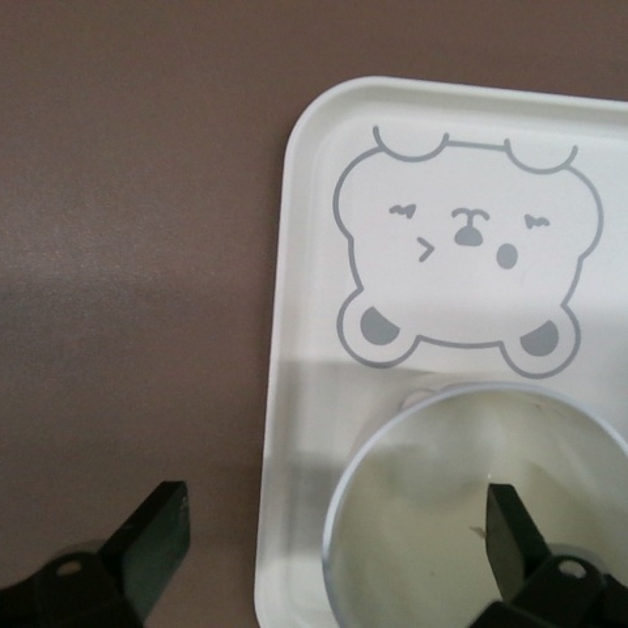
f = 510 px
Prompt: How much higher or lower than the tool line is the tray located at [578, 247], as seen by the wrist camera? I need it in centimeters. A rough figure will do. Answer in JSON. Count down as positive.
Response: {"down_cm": -9}

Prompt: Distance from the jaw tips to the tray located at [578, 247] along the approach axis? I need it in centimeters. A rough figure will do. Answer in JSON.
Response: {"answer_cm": 4}

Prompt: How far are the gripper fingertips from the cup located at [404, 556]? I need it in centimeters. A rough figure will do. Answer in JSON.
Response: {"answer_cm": 4}

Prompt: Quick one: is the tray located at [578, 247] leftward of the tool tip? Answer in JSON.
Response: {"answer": false}

